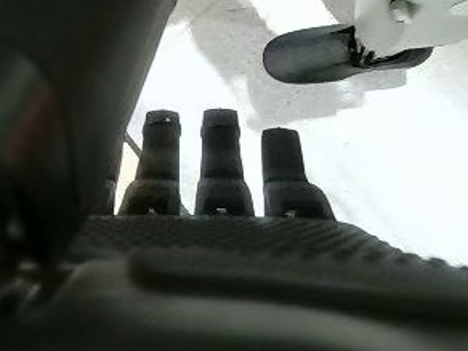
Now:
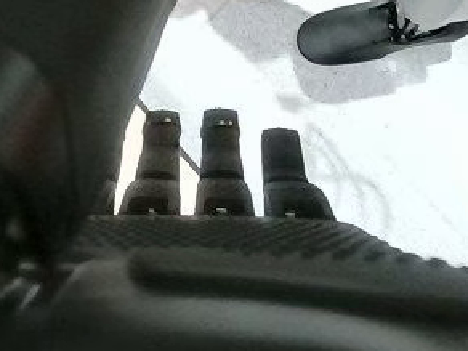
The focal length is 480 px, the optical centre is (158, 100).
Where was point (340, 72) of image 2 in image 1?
[303, 92]
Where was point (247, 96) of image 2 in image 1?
hidden
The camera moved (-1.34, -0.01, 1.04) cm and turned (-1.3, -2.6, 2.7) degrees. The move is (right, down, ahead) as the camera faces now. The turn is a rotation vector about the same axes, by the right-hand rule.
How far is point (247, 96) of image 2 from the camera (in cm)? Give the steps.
Match in image 1: hidden, so can't triangulate
Depth by eye ≈ 75.7 cm
